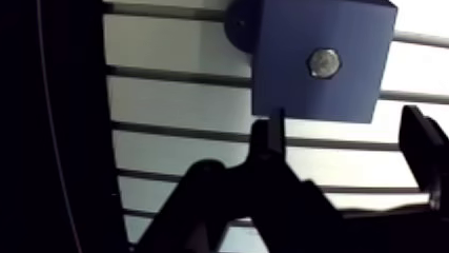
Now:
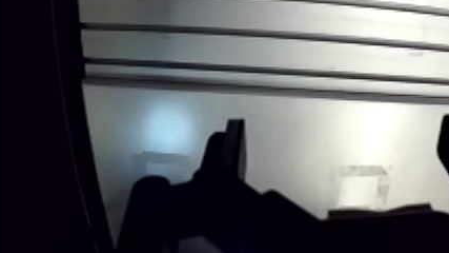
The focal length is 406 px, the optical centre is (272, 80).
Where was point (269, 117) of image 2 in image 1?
out of view
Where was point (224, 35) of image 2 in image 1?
hidden
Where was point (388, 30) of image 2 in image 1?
out of view
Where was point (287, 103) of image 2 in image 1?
out of view
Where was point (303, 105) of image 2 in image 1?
out of view
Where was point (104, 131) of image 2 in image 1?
out of view
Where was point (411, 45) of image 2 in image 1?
out of view
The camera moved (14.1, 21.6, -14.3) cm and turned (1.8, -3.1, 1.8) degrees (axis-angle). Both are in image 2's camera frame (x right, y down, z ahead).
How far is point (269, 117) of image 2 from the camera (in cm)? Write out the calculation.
Match in image 1: out of view, so can't triangulate
Estimated depth ≈ 55.2 cm
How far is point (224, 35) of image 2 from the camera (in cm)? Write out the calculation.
Match in image 1: hidden, so can't triangulate
Estimated depth ≈ 51.6 cm
